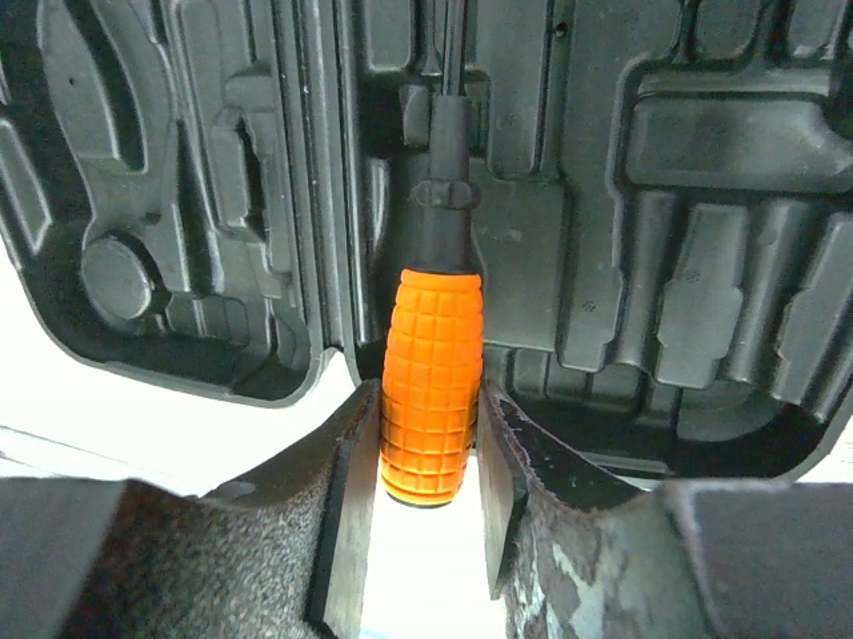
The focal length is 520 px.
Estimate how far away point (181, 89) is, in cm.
18.3
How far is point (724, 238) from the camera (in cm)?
13.0
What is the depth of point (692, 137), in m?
0.129
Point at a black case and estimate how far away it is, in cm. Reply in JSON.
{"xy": [167, 222], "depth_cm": 19.4}
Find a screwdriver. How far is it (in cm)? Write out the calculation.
Pixel: (433, 356)
Opposite edges: (418, 504), (463, 94)
Size in the image = √((463 - 418)² + (504 - 94)²) = 412 px
Physical size ≈ 10.3 cm
Depth = focal length · physical size / size in the image = 520 · 10.3 / 412 = 13.0 cm
